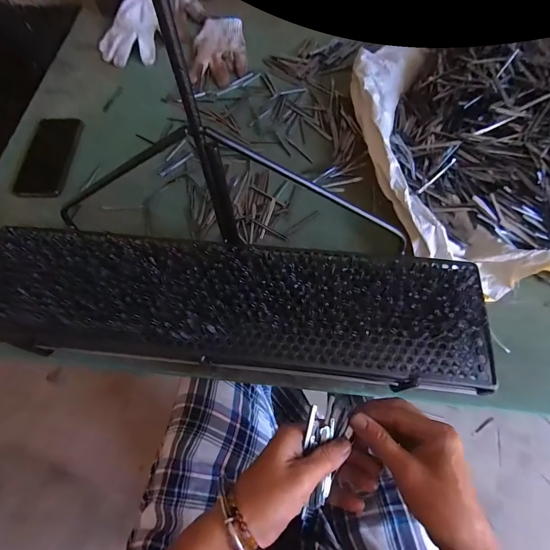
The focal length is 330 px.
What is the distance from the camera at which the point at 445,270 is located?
0.374 metres

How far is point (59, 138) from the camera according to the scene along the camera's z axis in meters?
0.564

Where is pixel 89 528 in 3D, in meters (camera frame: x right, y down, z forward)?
(-0.513, 0.698, 0.904)

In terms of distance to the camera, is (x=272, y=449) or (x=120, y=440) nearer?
(x=272, y=449)

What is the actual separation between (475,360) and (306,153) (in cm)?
39.7

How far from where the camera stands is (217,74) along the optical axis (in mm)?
630

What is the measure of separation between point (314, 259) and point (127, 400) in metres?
0.823

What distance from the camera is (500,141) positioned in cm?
45.8

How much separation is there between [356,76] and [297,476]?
60.0cm

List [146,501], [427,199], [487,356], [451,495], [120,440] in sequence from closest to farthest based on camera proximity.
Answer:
1. [451,495]
2. [487,356]
3. [146,501]
4. [427,199]
5. [120,440]

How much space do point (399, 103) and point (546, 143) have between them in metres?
0.222

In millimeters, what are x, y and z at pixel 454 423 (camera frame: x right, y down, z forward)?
(513, 427, 938)

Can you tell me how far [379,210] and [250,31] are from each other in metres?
0.553

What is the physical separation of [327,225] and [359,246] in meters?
0.057

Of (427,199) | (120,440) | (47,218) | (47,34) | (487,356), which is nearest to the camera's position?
(487,356)

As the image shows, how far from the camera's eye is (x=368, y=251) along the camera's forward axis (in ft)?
1.590

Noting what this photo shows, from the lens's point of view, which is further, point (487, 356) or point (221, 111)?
point (221, 111)

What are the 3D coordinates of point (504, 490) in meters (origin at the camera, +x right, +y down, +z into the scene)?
(0.605, 0.568, 0.865)

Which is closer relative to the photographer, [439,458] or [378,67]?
[439,458]

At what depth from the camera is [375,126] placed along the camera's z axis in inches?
19.54

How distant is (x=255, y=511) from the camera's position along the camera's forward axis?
25.0 cm

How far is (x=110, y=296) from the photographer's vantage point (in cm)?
36.8

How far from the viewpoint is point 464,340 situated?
1.115 ft
